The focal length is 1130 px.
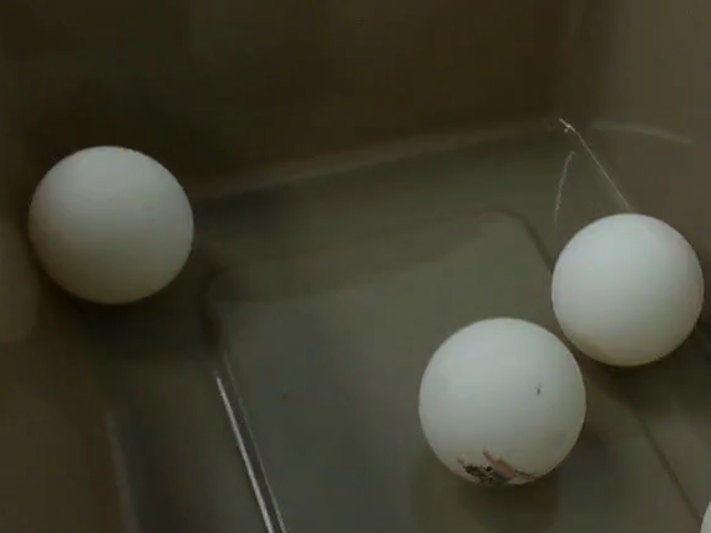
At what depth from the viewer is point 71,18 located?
31.6cm

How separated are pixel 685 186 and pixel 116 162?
161mm

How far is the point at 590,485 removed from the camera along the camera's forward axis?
0.285 meters

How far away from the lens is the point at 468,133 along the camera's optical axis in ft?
1.237

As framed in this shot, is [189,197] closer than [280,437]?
No

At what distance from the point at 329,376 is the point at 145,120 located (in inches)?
3.76

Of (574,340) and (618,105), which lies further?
(618,105)

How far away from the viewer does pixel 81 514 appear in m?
0.244

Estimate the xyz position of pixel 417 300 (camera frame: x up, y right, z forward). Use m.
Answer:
(-0.010, 0.018, 0.326)

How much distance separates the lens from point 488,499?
0.282 m

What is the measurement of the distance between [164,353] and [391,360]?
61mm

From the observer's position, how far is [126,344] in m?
0.310

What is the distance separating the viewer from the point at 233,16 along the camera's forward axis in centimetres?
33.2

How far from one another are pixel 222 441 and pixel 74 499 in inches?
2.10

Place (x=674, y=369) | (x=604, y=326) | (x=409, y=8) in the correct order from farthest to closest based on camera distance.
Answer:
(x=409, y=8)
(x=674, y=369)
(x=604, y=326)

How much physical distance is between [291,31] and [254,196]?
50 mm

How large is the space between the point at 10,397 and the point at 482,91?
201mm

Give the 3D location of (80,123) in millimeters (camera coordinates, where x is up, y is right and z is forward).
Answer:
(40, -77, 334)

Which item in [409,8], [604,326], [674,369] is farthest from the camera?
[409,8]

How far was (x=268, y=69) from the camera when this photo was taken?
0.344 meters

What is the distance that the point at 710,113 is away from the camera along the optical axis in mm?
314

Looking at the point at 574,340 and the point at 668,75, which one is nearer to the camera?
the point at 574,340

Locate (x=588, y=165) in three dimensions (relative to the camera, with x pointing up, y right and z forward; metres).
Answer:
(0.034, 0.077, 0.370)
